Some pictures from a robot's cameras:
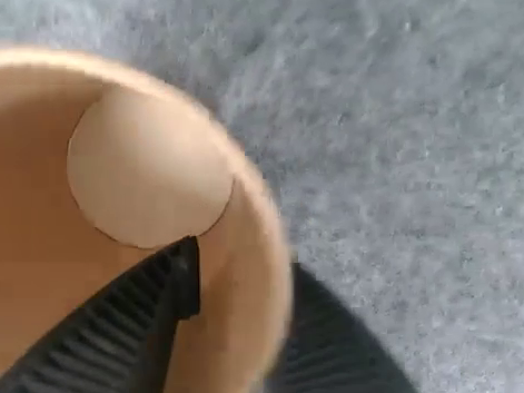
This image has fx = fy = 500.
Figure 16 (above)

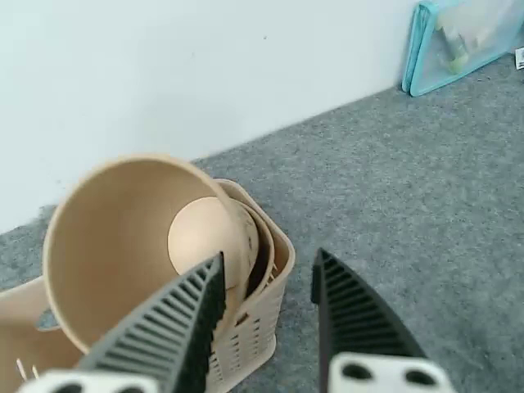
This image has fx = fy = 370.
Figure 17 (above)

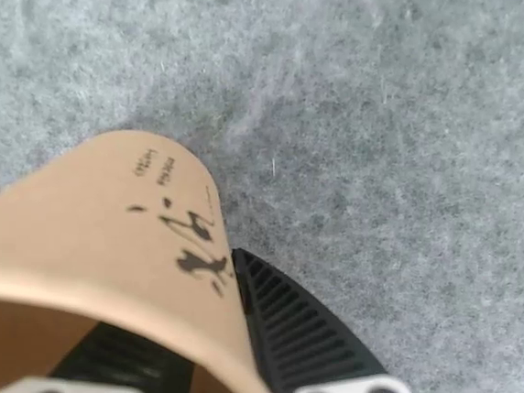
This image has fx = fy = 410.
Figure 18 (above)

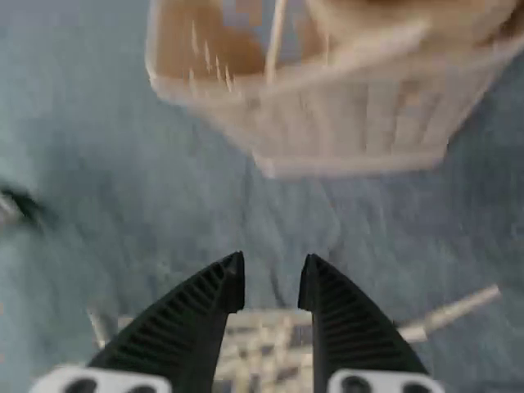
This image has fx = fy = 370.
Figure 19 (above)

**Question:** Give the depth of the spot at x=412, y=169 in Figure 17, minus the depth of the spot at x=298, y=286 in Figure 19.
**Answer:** 0.100 meters

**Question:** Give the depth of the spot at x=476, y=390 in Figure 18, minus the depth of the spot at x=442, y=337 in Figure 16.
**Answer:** -0.037 meters

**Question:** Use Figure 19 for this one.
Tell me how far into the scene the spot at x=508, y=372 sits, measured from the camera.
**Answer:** 0.239 meters

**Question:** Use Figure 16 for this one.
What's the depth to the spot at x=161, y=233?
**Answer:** 0.173 meters

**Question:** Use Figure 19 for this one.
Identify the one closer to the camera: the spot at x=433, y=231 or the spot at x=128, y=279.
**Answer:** the spot at x=433, y=231

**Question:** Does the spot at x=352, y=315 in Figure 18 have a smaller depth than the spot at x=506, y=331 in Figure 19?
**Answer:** yes

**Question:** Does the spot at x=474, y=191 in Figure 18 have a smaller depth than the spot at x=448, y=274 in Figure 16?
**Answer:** yes

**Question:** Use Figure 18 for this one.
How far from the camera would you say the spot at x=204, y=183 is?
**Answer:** 0.124 meters

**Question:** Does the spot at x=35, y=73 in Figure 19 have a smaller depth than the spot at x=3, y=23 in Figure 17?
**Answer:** no

